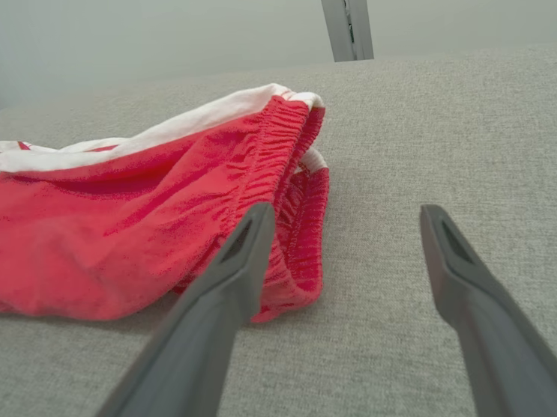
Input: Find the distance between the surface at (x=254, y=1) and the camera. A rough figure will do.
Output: ~628 mm
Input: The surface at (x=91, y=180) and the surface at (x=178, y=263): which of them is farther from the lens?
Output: the surface at (x=91, y=180)
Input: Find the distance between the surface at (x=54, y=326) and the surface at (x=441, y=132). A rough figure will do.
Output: ~242 mm
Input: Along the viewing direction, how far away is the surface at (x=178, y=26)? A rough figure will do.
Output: ~712 mm
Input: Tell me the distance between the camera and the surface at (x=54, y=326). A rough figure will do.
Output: ~209 mm
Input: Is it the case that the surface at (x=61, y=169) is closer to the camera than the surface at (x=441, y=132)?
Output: no
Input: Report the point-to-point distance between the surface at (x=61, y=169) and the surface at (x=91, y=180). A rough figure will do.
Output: ~29 mm
